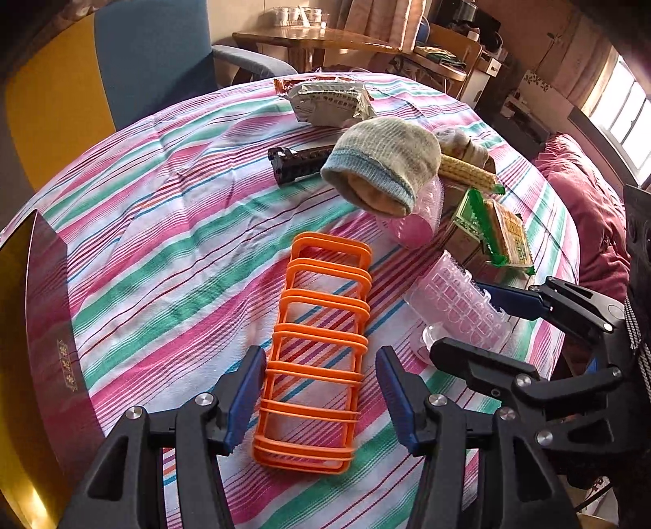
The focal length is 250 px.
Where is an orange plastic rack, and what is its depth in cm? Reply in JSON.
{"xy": [326, 460], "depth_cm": 9.6}
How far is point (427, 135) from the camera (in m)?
0.14
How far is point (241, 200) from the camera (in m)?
0.18
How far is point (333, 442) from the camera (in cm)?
11.1
